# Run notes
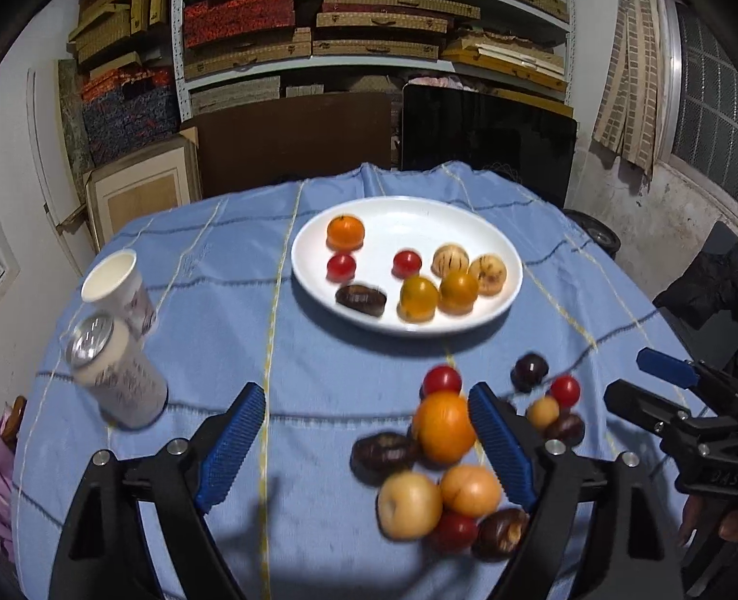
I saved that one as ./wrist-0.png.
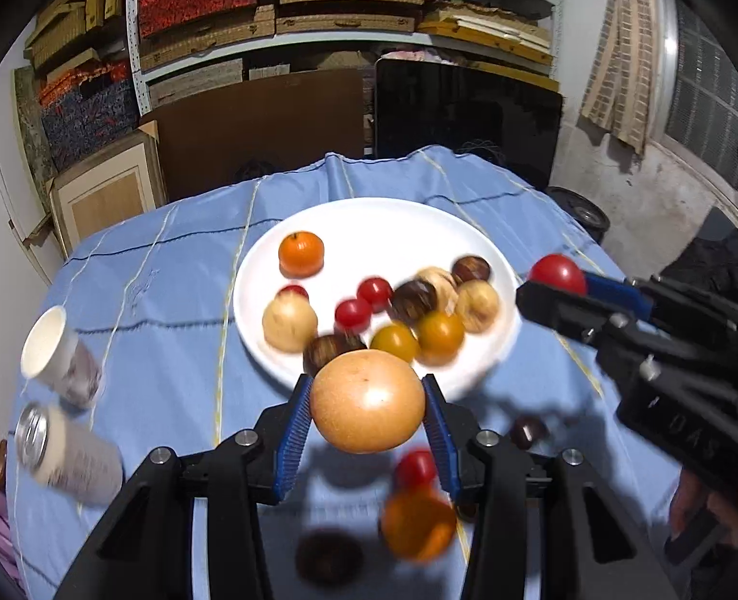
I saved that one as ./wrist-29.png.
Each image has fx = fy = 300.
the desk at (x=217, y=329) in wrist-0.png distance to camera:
26.7 cm.
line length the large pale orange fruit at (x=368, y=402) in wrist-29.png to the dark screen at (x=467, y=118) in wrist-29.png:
129.0 cm.
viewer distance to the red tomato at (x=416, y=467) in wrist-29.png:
15.4 cm.
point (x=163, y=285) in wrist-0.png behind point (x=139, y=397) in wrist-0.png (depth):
14.8 cm.
